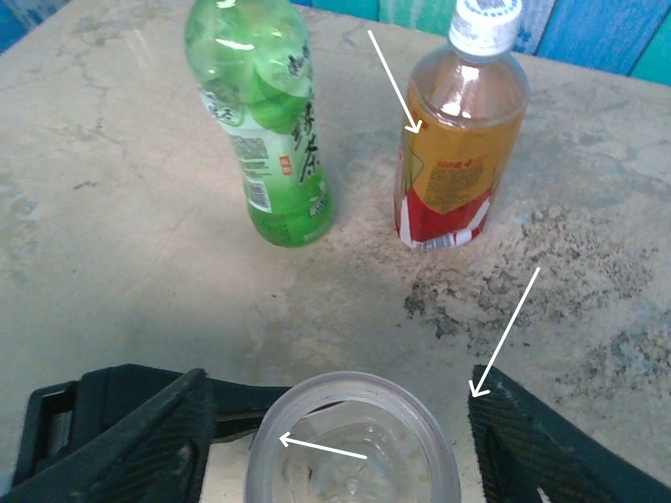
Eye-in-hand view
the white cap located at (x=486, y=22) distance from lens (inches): 7.1
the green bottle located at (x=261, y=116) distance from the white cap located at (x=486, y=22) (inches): 4.6
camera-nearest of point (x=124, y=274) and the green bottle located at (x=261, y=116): green bottle located at (x=261, y=116)
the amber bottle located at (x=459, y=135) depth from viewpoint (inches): 8.6
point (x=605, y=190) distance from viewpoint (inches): 13.7
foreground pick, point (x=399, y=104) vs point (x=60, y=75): point (x=399, y=104)
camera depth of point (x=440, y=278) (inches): 12.6
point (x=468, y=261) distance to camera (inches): 12.8
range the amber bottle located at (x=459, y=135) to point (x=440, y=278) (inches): 5.2
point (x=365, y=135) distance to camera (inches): 15.7
